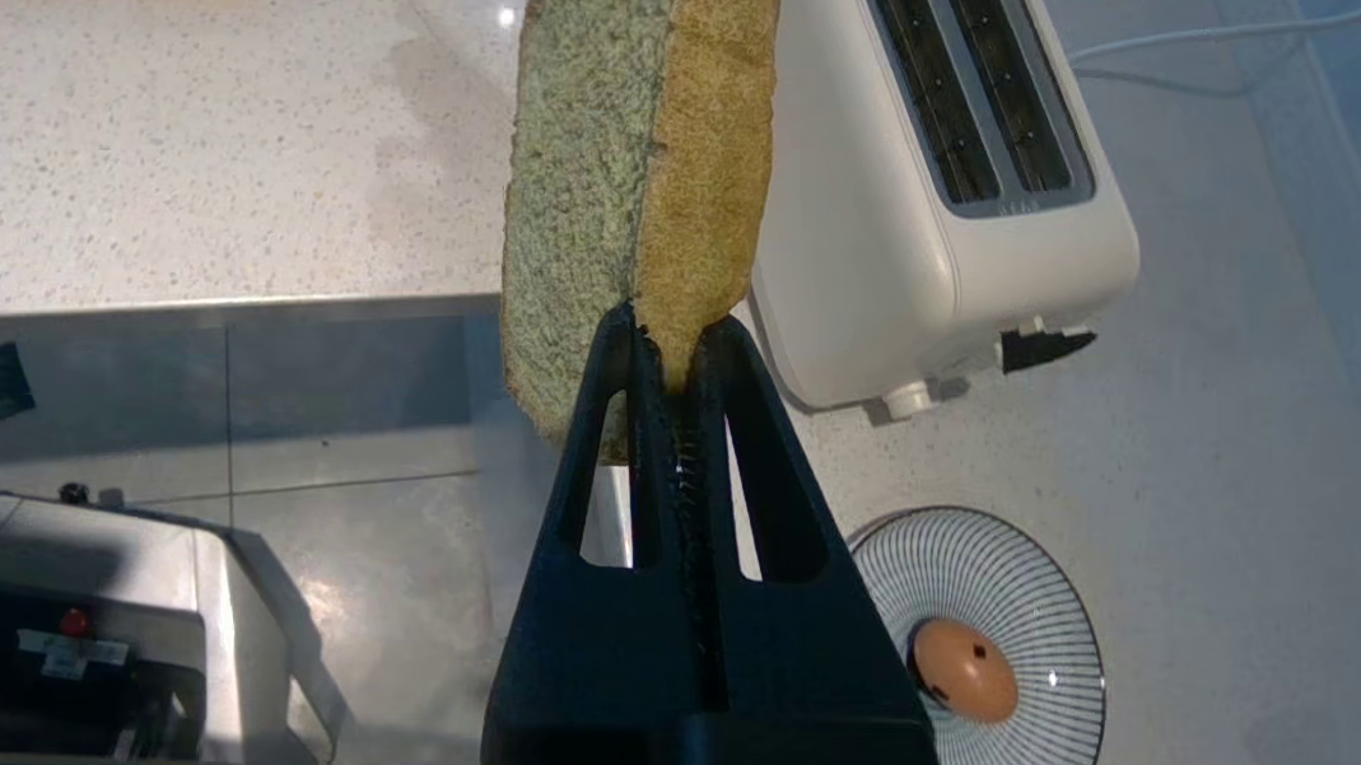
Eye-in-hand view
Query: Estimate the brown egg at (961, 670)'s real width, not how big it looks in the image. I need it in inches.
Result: 1.6 inches
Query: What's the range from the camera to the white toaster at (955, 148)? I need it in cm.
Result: 36.2 centimetres
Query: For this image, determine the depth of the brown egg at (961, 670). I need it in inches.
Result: 16.8 inches
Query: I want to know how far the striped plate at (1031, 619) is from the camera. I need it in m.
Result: 0.477 metres
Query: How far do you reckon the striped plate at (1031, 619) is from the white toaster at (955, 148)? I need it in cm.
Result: 28.7 centimetres
